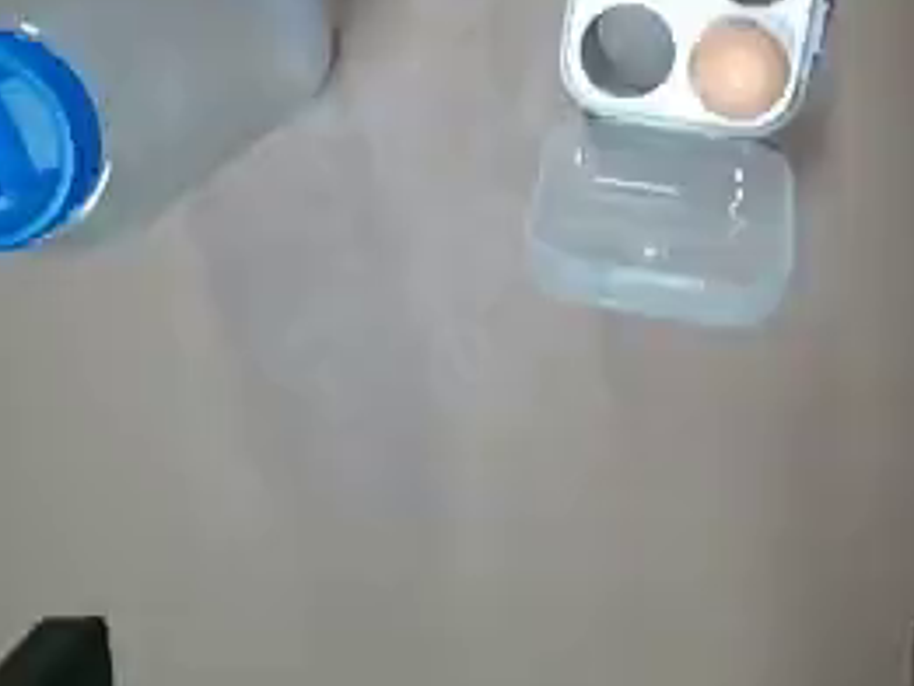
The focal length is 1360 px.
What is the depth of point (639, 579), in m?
0.669
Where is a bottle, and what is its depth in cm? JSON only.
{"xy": [64, 103], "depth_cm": 38.3}
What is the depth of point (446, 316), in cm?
64.3
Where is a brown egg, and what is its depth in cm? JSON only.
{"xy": [740, 68], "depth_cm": 56.0}
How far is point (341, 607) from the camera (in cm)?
68.2
